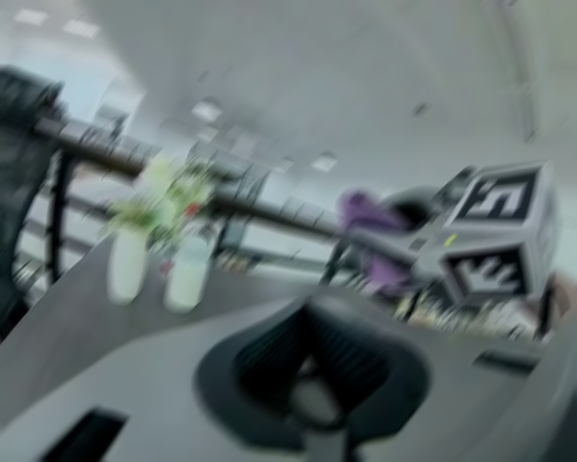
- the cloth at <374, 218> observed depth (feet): 0.7
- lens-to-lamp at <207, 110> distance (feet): 10.7
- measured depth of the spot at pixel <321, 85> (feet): 9.8
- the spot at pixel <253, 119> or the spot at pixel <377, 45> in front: spot at pixel <377, 45>
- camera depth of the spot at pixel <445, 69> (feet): 5.2
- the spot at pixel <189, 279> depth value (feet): 1.4
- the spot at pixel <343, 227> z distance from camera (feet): 0.8
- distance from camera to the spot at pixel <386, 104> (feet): 9.3
